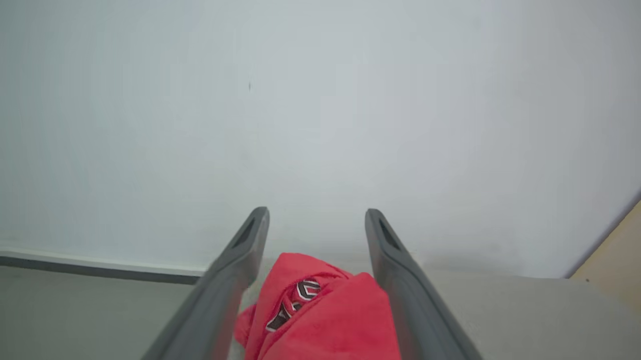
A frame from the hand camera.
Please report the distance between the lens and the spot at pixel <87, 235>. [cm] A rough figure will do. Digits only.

61

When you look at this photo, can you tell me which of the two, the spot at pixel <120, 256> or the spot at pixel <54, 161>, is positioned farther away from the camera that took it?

spot at pixel <120, 256>

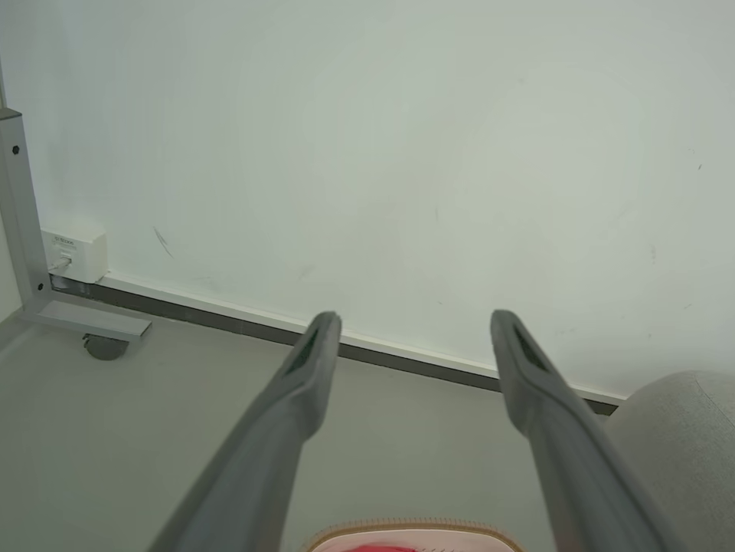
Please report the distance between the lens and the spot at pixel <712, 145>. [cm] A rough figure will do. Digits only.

56

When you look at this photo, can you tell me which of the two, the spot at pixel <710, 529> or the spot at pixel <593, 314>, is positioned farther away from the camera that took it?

spot at pixel <593, 314>

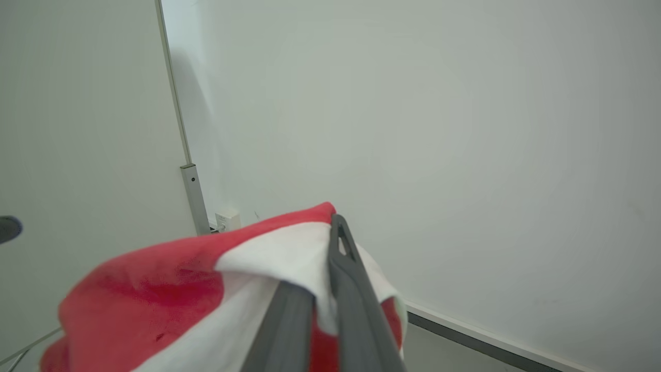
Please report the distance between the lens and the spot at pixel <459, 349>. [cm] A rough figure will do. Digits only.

62

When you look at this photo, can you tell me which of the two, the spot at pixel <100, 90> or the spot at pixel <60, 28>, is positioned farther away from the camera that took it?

spot at pixel <100, 90>

